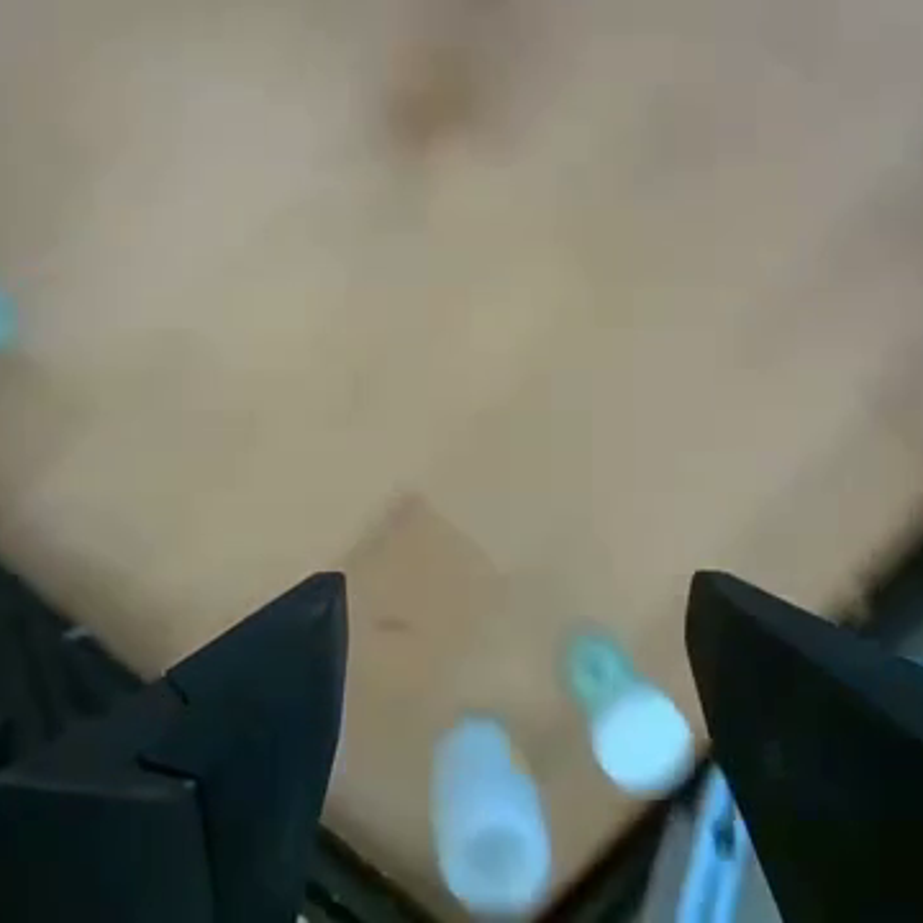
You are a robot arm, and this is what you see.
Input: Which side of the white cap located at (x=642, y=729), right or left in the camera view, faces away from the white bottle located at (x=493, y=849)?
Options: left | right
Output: right
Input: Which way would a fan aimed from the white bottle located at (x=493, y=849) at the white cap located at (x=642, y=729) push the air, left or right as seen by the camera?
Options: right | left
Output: right
